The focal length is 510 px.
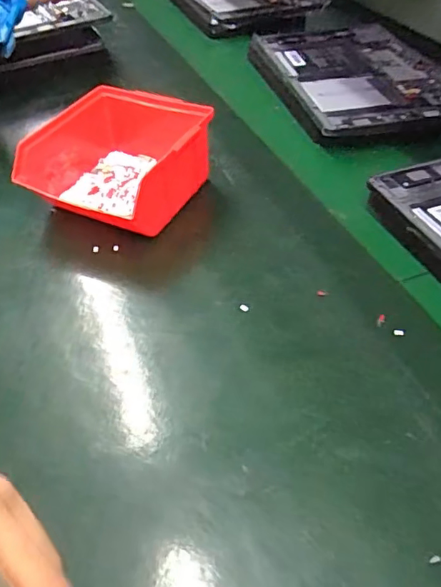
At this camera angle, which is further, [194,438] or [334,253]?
[334,253]

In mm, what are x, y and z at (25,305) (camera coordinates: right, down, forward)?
(-141, 9, 356)

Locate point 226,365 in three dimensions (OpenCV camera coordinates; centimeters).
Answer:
(0.3, 4.5, 32.0)

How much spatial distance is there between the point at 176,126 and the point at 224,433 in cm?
28.1

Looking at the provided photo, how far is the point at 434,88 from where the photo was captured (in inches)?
21.89

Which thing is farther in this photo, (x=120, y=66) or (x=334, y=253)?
(x=120, y=66)

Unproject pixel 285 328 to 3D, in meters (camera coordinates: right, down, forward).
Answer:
(0.042, 0.023, 0.337)

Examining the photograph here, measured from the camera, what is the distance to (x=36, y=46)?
1.969 ft

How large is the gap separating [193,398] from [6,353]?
128mm

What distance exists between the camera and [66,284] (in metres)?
0.37

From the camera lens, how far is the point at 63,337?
0.34 m

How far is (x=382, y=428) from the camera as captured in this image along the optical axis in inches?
11.47

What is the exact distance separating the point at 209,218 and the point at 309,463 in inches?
8.63

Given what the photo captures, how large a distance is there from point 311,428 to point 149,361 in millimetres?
108

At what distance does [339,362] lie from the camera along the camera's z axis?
1.048 ft

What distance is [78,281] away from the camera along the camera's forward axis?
37.7 cm

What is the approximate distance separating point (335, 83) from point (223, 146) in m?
0.17

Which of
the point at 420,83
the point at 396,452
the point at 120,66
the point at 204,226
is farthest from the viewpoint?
the point at 120,66

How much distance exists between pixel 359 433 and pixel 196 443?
0.09 m

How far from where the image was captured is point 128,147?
1.587 feet

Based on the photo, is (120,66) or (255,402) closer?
(255,402)

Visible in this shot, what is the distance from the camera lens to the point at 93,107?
0.47 m

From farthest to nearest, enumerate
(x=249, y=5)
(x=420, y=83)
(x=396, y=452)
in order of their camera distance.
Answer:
(x=249, y=5)
(x=420, y=83)
(x=396, y=452)
